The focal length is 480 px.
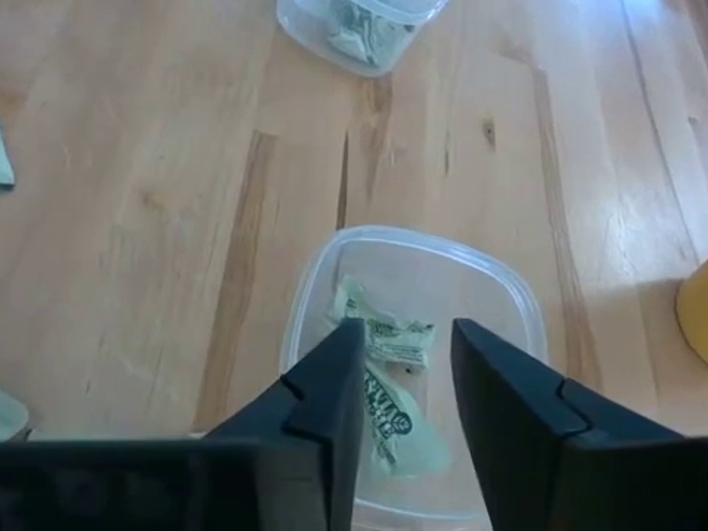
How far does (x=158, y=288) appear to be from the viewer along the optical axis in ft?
0.596

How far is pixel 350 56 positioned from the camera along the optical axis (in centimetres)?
24.8

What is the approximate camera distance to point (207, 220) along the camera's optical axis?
0.649ft

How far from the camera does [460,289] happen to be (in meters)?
0.173

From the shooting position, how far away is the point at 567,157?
0.286 m

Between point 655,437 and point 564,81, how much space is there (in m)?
0.312

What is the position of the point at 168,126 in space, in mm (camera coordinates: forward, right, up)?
(209, -79, 60)

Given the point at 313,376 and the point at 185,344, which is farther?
the point at 185,344

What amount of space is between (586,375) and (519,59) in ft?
0.672

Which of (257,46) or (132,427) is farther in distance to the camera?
(257,46)

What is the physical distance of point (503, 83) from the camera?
294mm

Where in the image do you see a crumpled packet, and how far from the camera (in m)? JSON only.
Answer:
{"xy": [390, 413], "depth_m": 0.178}

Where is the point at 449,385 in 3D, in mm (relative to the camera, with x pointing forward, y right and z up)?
(202, 40, -51)

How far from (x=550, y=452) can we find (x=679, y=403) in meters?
0.229

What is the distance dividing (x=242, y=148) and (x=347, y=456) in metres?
0.172

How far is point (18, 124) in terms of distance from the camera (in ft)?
0.618

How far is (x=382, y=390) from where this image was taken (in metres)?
0.180

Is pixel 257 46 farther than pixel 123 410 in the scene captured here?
Yes
